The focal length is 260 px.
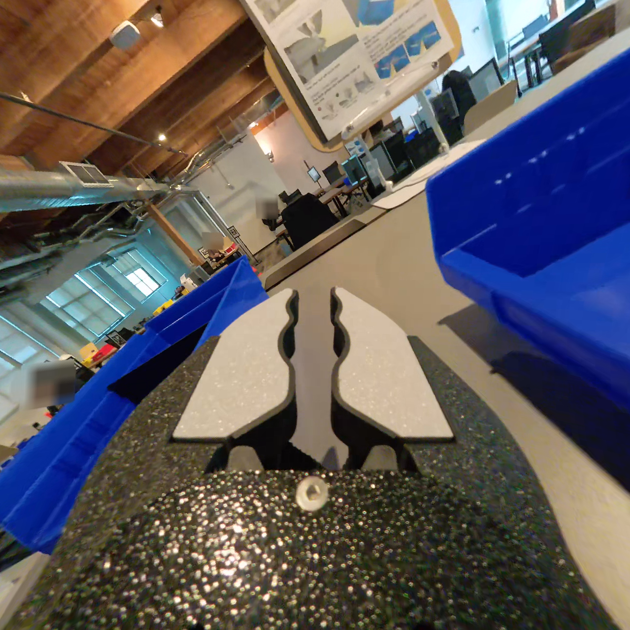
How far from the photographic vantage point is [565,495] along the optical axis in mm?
107

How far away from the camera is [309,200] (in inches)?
113.17

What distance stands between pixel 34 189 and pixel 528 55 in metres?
6.632

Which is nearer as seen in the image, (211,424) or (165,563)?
(165,563)

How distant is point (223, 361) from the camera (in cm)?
8.5

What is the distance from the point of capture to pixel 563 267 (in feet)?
0.625

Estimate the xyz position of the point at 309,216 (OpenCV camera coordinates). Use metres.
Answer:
(-0.062, -1.068, 2.863)

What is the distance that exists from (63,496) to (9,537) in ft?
13.966

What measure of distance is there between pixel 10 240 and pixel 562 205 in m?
7.064

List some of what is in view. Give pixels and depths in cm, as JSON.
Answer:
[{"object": "white poster", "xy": [354, 51], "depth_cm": 50.5}]

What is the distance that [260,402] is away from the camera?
0.236 feet

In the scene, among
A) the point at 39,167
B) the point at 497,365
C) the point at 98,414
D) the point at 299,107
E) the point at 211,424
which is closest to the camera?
the point at 211,424

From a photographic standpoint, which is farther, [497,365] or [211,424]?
[497,365]

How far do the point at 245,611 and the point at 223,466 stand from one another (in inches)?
1.13

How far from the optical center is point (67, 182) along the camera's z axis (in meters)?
3.139

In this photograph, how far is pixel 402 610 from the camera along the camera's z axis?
0.038 metres

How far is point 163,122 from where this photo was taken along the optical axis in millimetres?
4577

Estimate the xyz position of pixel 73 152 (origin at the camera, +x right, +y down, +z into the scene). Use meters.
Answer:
(-3.318, -2.243, 3.639)
